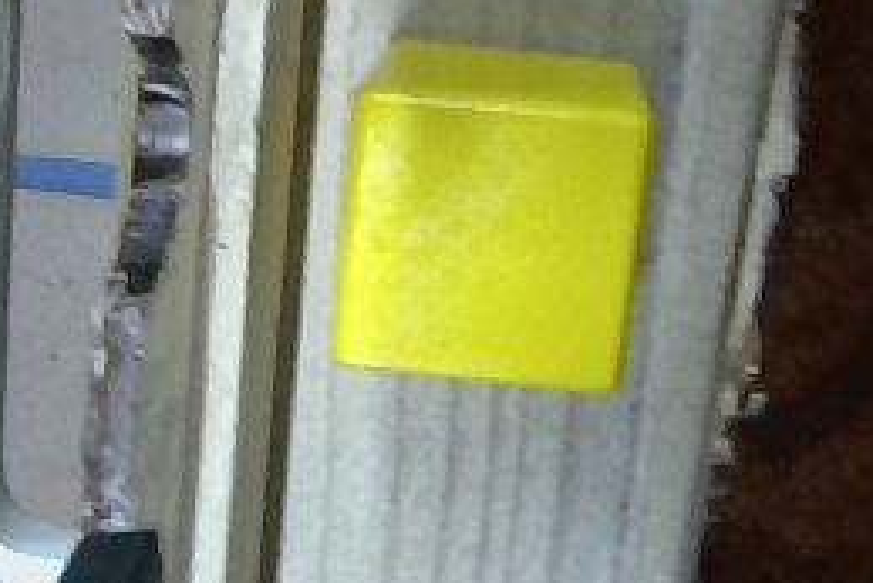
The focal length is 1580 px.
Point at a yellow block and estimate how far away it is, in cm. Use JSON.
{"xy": [497, 176], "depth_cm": 25.3}
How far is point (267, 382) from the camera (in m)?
0.302
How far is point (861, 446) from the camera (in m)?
0.225
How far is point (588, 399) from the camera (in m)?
0.310
